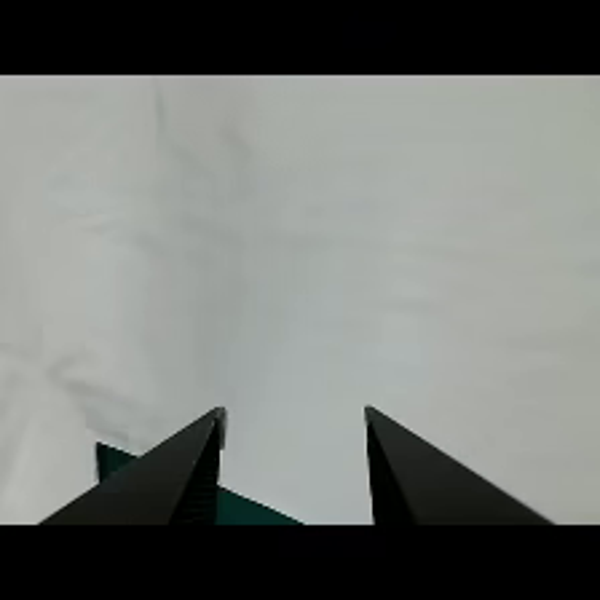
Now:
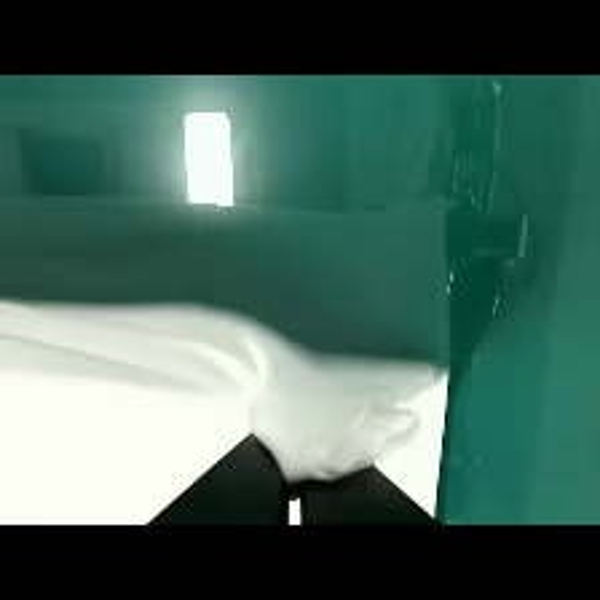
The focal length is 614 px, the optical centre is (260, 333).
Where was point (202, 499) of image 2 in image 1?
on the gripper
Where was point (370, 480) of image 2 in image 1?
on the gripper
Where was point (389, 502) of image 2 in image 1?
on the gripper
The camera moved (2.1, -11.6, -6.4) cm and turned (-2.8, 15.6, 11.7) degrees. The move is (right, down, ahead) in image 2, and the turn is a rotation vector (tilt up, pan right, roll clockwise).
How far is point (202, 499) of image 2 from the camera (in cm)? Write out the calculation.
In image 1: it moves with the camera, so can't triangulate
Estimated depth ~ 11.3 cm
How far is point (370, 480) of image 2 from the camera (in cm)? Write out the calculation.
In image 1: it moves with the camera, so can't triangulate
Estimated depth ~ 12.1 cm
